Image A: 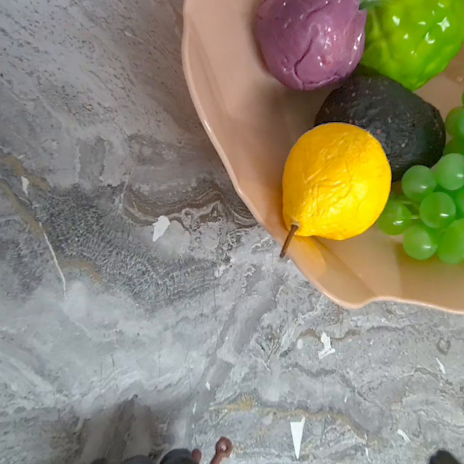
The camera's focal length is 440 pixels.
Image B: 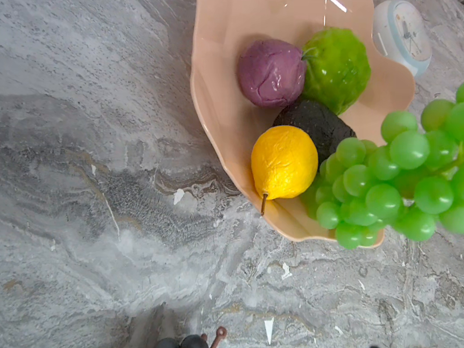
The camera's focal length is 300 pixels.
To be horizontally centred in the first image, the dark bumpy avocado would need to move left.
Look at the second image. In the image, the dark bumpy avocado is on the right.
